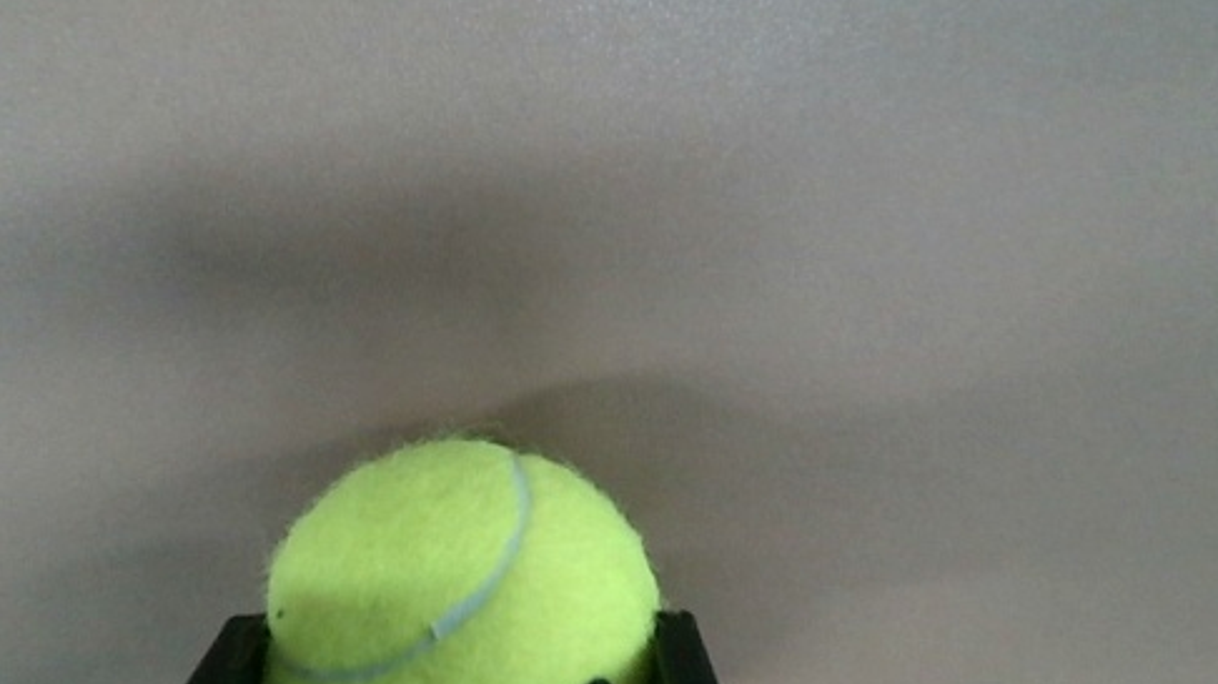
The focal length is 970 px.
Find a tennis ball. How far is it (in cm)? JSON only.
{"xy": [464, 597], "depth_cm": 12.7}
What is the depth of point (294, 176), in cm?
16.8
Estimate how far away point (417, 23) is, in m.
0.162
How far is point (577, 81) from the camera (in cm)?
16.4
